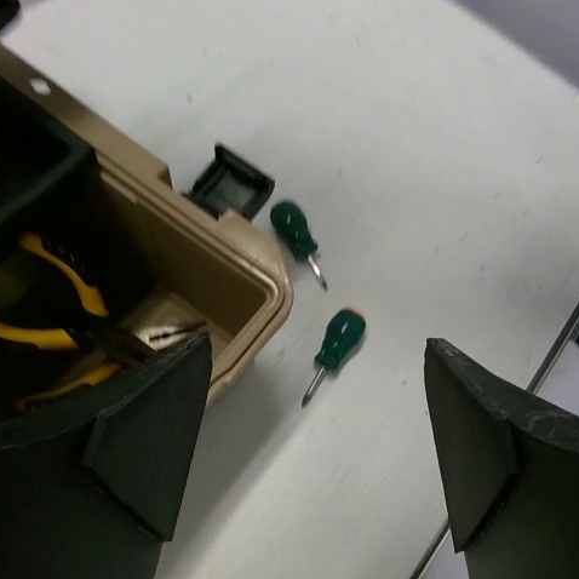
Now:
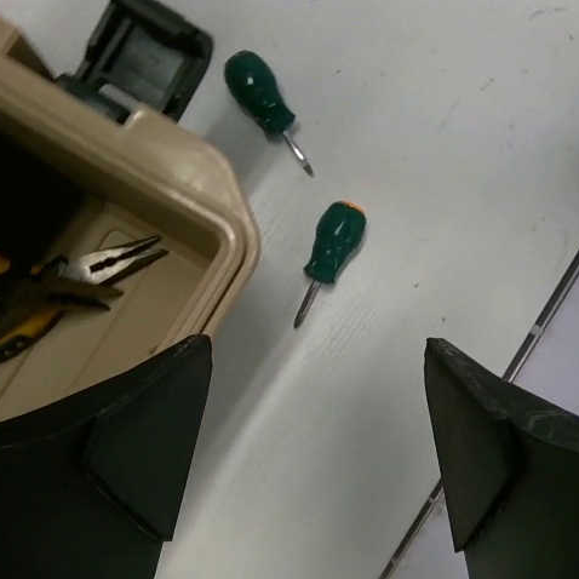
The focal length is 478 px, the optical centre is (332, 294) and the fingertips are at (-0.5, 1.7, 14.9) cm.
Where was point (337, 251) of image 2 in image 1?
[342, 345]
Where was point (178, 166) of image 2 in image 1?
[249, 246]
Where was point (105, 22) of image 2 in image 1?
[209, 168]
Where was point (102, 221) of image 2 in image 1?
[163, 305]
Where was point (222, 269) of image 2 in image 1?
[263, 313]
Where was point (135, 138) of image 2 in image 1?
[223, 227]
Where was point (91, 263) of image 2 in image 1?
[151, 334]
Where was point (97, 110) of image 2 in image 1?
[203, 210]
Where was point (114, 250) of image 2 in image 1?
[170, 327]
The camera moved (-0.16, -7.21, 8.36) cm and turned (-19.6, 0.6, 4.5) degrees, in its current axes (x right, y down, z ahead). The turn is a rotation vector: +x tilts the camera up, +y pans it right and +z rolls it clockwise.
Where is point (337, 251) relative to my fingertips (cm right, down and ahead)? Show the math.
In image 1: (342, 345)
Lens distortion: small
Corrected for the turn = (342, 345) rotated by (19.6, -0.6, -4.5) degrees = (335, 179)
Disparity in y = 179 - 251 = -72 px
Pixels from centre = 179 - 294 = -115 px
Depth = (focal length * move down - pixels from centre * move ahead) / disparity = (478 * (-7.21) - (-115) * 8.36) / (-72) = (-3446.38 - (-961.4)) / (-72) = -2484.98 / (-72) = 34.5 cm
Right of the camera = (x - centre x) * depth / focal length = (337 - 332) * 34.5 / 478 = 0.4 cm
Down from the camera = (y - centre y) * depth / focal length = (251 - 294) * 34.5 / 478 = -3.1 cm
From the fingertips = (right, down, depth) - fingertips = (0.4, -3.1, 34.5) - (-0.5, 1.7, 14.9) = (0.9, -4.8, 19.6) cm
Would closing now pinch that exact spot? no
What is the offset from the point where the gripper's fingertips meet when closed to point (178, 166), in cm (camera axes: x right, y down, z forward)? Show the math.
In image 1: (249, 246)
Lens distortion: small
Corrected for the turn = (249, 246) rotated by (19.6, -0.6, -4.5) degrees = (225, 76)
Disparity in y = 76 - 166 = -90 px
Pixels from centre = 76 - 294 = -218 px
Depth = (focal length * move down - pixels from centre * move ahead) / disparity = (478 * (-7.21) - (-218) * 8.36) / (-90) = (-3446.38 - (-1822.48)) / (-90) = -1623.9 / (-90) = 18.0 cm
Right of the camera = (x - centre x) * depth / focal length = (178 - 332) * 18.0 / 478 = -5.8 cm
Down from the camera = (y - centre y) * depth / focal length = (166 - 294) * 18.0 / 478 = -4.8 cm
From the fingertips = (right, down, depth) - fingertips = (-5.8, -4.8, 18.0) - (-0.5, 1.7, 14.9) = (-5.3, -6.5, 3.1) cm
Would closing now pinch that exact spot? no
